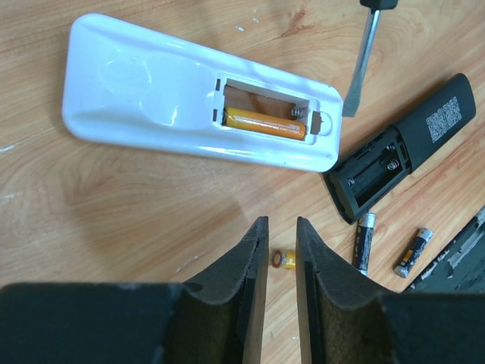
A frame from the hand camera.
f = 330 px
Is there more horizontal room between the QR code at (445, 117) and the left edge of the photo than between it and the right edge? yes
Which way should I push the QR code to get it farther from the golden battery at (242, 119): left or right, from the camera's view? right
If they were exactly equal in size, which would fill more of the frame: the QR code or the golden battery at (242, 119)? the golden battery
